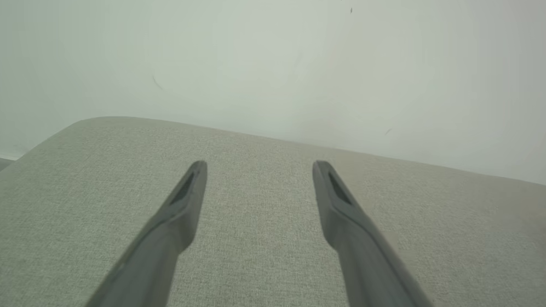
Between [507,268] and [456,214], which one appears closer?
[507,268]

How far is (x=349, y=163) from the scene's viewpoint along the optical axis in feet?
1.464

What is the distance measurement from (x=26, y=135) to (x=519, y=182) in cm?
114.5

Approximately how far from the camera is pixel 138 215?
10.38 inches

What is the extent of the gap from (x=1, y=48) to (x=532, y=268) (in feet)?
3.287

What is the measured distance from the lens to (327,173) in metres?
0.097

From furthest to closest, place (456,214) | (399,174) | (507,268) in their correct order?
(399,174) > (456,214) > (507,268)

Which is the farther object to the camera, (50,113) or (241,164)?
(50,113)

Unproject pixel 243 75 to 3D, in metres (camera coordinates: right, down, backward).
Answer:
(-0.067, -0.172, -0.589)

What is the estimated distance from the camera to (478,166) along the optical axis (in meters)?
0.732

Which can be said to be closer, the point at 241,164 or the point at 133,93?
the point at 241,164

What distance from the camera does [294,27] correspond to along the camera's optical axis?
1.791 feet

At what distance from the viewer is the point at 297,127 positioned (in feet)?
2.154

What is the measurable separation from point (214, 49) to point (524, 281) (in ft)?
1.944

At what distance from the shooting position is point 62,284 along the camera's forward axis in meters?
0.198

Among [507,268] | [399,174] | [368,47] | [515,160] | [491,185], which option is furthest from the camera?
[515,160]

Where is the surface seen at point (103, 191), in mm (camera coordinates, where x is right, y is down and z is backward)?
(-187, 43, -285)

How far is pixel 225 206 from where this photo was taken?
295 mm

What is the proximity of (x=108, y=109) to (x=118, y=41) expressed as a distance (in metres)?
0.165

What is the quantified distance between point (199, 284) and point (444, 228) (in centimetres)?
29.5

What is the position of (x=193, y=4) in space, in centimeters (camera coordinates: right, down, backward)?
(-16.0, -30.0, -51.7)

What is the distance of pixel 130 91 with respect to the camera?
597 mm

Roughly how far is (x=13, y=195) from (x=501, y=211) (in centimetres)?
63.3
